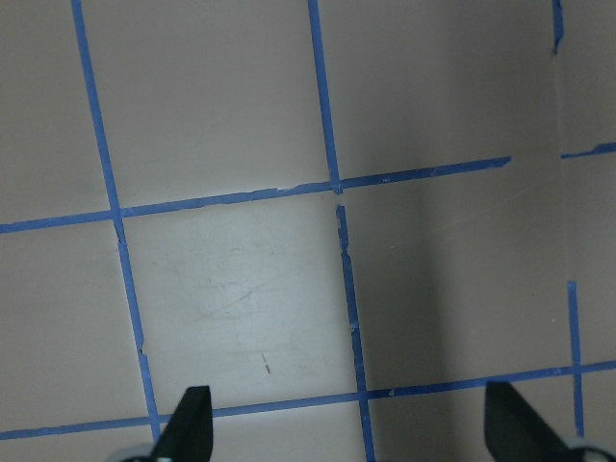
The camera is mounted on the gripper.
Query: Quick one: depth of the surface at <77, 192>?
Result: 19.0 inches
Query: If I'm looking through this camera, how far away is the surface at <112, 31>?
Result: 17.9 inches
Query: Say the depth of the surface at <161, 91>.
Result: 18.3 inches
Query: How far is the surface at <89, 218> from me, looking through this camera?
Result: 19.2 inches
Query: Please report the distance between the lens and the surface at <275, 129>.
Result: 18.5 inches
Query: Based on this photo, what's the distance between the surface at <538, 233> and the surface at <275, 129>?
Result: 11.8 inches
